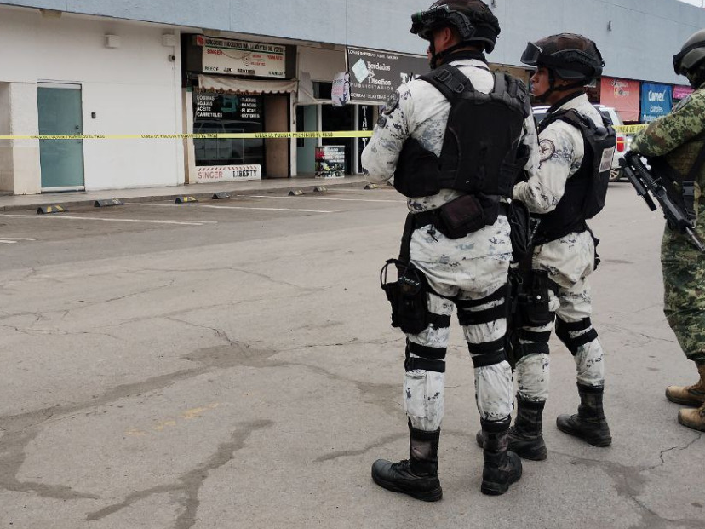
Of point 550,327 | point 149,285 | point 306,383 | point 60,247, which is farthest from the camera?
point 60,247

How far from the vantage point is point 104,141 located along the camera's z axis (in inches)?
780

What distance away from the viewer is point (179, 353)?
5.59 meters

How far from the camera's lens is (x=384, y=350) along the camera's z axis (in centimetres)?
576

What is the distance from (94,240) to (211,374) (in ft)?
21.5

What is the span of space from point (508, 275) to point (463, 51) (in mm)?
966

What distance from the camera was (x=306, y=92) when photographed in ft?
83.5

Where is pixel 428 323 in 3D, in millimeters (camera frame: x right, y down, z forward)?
(307, 237, 3445)

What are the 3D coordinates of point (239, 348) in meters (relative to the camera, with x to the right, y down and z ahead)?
(-0.77, 0.57, 5.73)

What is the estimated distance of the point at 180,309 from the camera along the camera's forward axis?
686cm

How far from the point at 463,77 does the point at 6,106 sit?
16.5 metres

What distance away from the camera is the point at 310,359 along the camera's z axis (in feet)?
18.0

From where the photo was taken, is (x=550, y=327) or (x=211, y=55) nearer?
(x=550, y=327)

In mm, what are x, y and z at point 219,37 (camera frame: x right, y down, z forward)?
(-3517, -5980, 22093)

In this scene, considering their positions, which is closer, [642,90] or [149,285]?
[149,285]

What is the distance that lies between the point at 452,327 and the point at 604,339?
108cm

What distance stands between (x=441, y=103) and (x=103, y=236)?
357 inches

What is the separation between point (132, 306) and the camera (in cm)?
699

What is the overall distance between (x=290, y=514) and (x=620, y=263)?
23.4ft

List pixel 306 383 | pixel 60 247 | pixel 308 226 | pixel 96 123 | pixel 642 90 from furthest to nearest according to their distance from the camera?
1. pixel 642 90
2. pixel 96 123
3. pixel 308 226
4. pixel 60 247
5. pixel 306 383

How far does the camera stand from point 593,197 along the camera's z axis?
4040mm

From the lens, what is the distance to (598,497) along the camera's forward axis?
362 centimetres

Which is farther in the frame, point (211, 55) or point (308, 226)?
point (211, 55)
